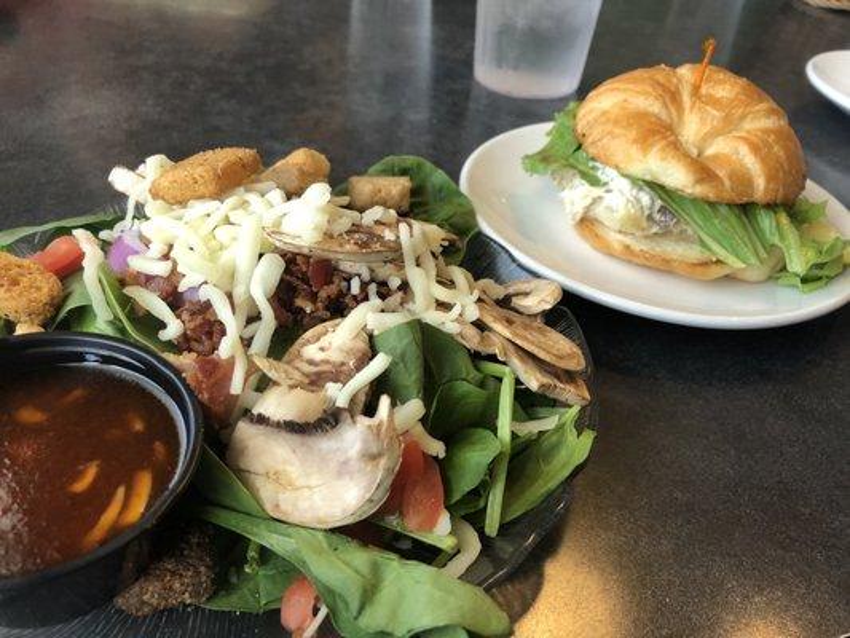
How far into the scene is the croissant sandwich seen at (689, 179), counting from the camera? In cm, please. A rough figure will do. 50
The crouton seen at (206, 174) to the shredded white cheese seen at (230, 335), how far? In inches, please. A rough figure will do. 3
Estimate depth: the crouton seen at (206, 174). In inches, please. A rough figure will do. 17
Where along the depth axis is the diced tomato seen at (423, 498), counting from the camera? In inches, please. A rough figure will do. 15
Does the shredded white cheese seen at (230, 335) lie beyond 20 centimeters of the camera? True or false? true
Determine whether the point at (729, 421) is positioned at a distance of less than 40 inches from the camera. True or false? true
